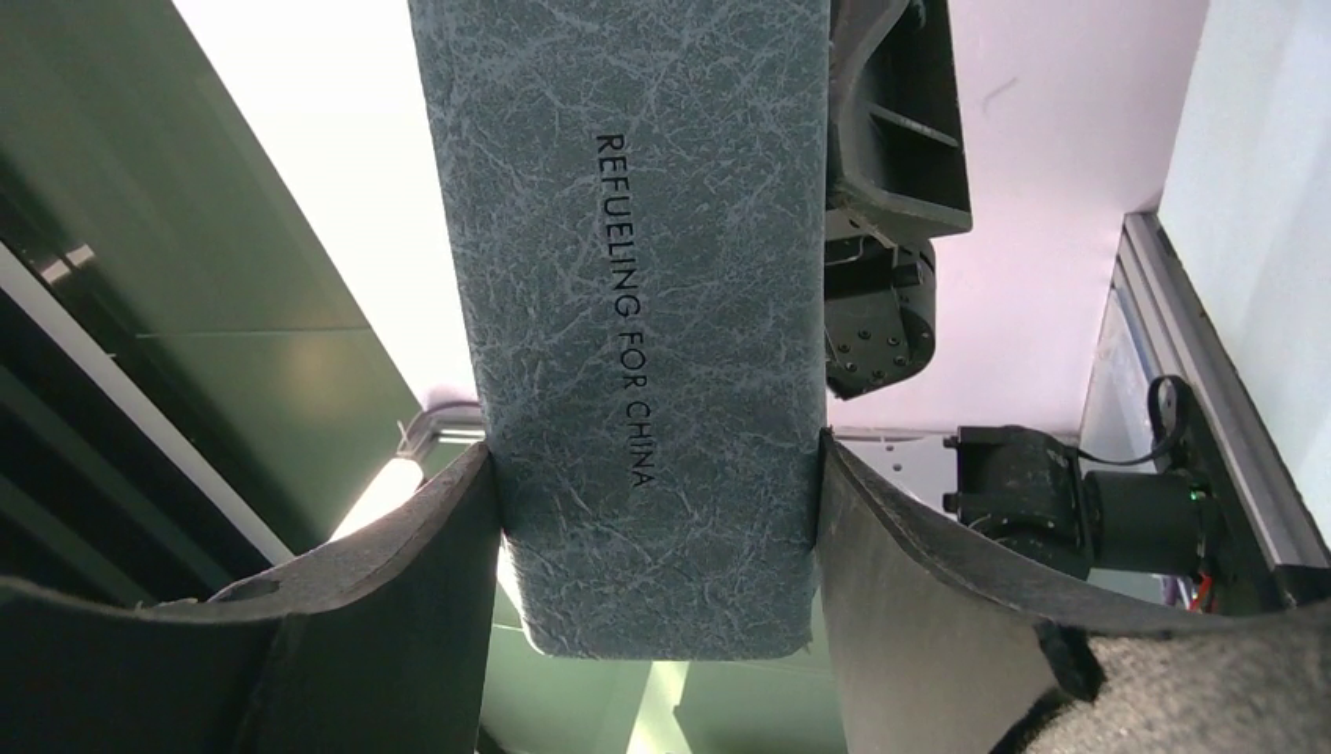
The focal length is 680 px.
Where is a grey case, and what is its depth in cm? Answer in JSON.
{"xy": [630, 113], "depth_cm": 10.4}
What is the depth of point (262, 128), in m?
0.798
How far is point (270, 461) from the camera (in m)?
1.784
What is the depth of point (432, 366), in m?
1.012
